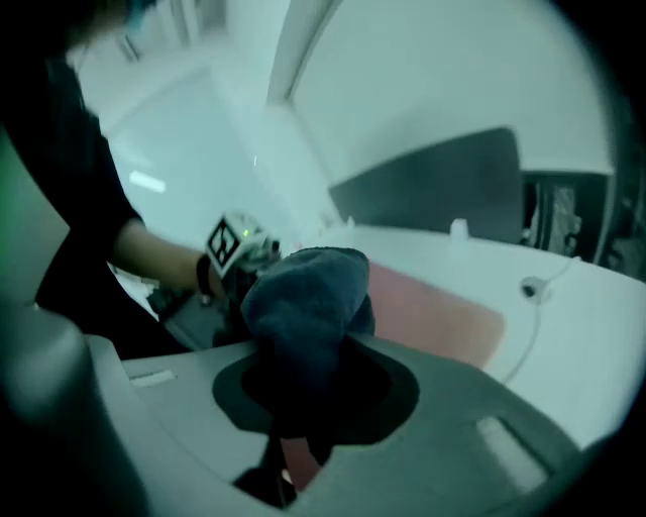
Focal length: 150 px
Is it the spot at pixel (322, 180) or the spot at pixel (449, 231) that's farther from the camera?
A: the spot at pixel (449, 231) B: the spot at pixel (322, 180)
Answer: B: the spot at pixel (322, 180)
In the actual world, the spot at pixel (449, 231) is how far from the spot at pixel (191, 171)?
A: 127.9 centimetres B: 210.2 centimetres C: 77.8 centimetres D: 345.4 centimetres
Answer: A: 127.9 centimetres
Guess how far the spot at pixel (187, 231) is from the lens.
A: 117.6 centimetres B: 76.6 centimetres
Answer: B: 76.6 centimetres
